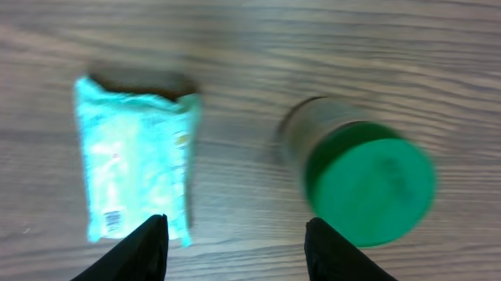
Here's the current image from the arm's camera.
**Question:** Quick check: fingertips to the teal packet at (137, 127), along the approach axis, how far?
**Answer:** 96mm

**Question:** Please say if the teal packet at (137, 127) is on the left or right of the tool.
**Answer:** Left

**Question:** What lateral offset separates the round container at (364, 171) from the gripper's fingertips?
**Answer:** Right: 61mm

